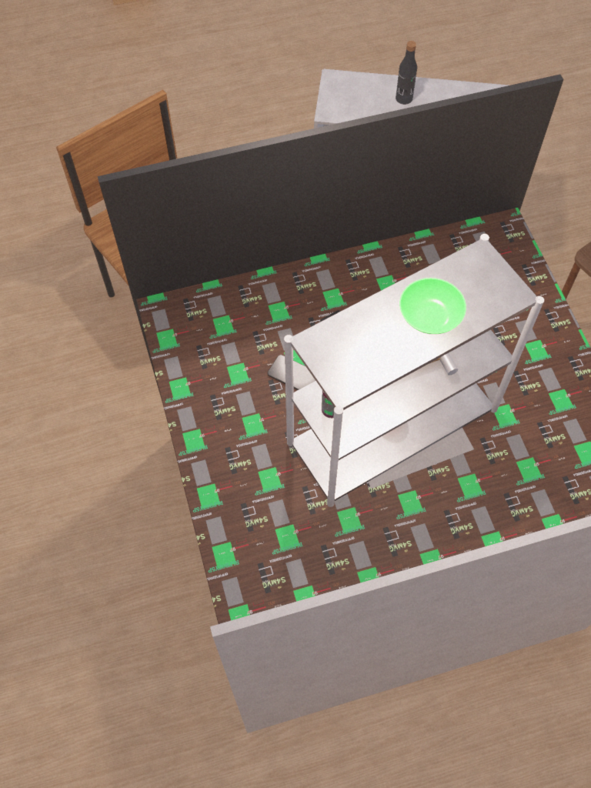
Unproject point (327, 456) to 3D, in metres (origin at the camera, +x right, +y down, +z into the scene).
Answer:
(0.081, 0.160, 2.305)

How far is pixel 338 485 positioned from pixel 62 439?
4.904 ft

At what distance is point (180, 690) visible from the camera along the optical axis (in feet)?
9.730

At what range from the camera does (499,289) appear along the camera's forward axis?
1.942 metres

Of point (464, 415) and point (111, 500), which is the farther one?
point (111, 500)

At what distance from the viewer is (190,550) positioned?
125.56 inches

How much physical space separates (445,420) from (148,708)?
1.415 metres

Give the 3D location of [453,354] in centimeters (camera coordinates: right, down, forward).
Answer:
(37.7, -9.4, 215.7)

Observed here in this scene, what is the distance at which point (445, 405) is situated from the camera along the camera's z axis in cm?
237.3

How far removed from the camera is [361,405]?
2.094m

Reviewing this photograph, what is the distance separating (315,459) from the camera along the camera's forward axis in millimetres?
2303

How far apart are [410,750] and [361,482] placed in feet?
3.648

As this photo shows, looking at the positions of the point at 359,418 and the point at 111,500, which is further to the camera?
the point at 111,500

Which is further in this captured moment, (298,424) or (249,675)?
(298,424)

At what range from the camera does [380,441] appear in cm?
232.5

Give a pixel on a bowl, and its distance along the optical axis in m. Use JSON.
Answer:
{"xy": [432, 305], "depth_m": 1.919}

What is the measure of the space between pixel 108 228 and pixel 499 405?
164.6 centimetres

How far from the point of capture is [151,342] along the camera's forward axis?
2.485 meters
